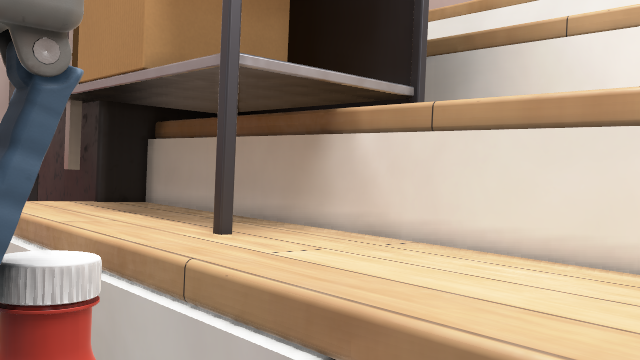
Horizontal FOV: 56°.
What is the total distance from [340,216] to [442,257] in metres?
0.318

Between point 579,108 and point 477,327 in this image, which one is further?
point 579,108

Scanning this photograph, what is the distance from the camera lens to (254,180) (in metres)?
1.247

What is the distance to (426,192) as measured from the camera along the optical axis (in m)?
0.913

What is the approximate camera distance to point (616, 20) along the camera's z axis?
3.731 ft

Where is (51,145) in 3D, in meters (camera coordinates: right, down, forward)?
(-0.810, -0.104, 1.810)

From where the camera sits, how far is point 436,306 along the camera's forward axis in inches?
18.49

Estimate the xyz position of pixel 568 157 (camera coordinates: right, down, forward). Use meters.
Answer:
(0.310, -0.028, 0.749)

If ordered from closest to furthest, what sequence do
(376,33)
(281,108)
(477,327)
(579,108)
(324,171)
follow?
(477,327), (579,108), (324,171), (376,33), (281,108)

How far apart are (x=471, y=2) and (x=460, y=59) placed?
59.4 centimetres

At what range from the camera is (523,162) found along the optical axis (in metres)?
0.794

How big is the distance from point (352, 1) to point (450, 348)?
43.00 inches

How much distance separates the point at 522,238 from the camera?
79.3 centimetres

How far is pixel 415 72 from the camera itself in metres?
1.207

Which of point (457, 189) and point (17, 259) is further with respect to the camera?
point (457, 189)

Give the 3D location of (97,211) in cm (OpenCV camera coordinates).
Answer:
(-45.9, 6.5, 124.0)

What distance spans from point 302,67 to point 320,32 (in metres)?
0.454

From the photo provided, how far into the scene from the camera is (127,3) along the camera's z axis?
120.1 cm

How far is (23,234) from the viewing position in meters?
1.098

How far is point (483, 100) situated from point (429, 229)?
0.206 metres

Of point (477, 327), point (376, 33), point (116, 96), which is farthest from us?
point (116, 96)

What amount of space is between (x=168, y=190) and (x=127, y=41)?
17.58 inches

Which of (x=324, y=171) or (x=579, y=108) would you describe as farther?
(x=324, y=171)
